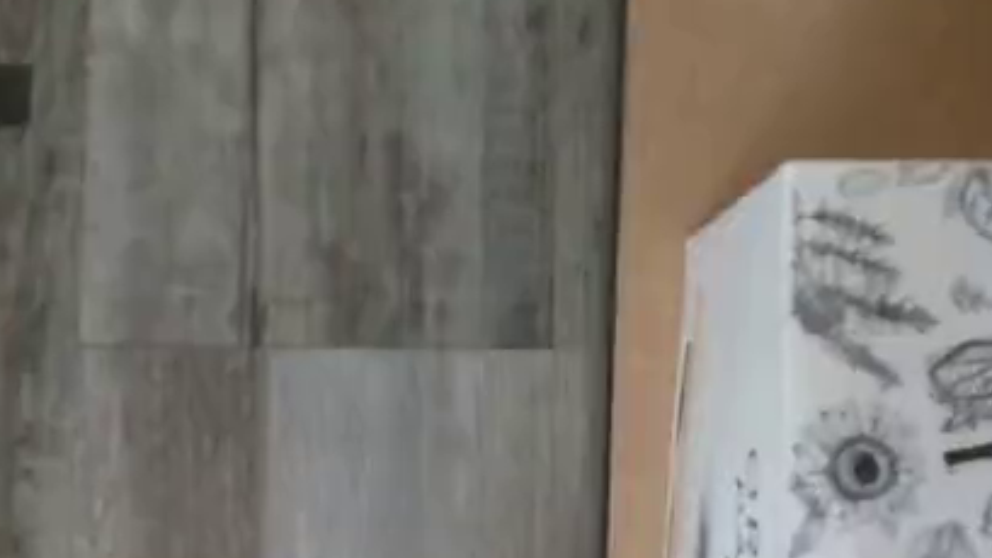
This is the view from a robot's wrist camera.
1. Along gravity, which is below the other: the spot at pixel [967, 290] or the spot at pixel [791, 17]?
the spot at pixel [791, 17]
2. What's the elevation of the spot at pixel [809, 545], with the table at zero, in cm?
about 18.3 cm
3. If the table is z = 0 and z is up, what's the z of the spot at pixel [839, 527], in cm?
about 18.4 cm
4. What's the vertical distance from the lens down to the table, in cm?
about 35.0 cm
